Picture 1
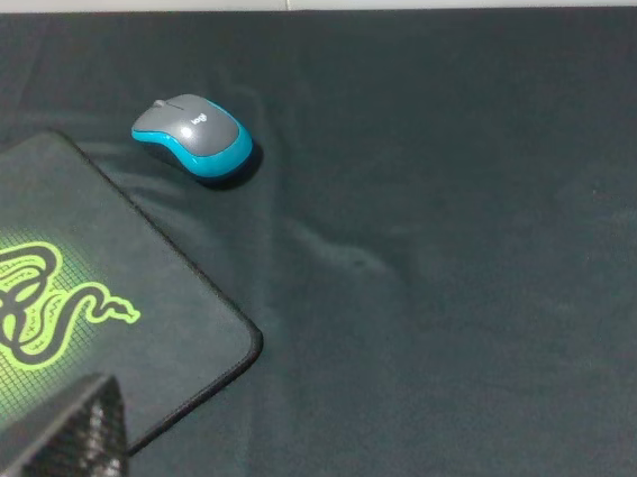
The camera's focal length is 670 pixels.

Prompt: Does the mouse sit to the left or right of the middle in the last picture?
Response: left

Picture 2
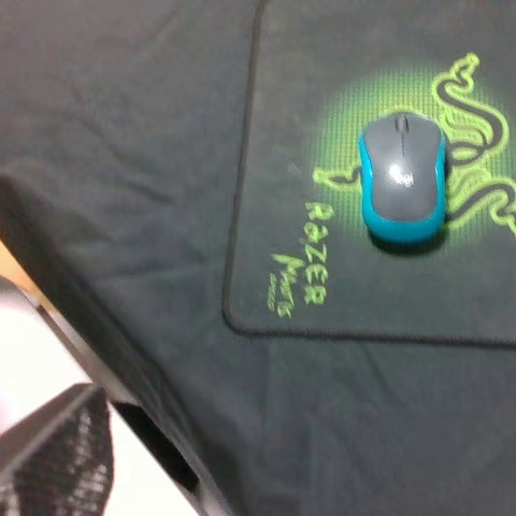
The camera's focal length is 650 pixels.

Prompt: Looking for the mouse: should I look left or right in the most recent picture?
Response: right

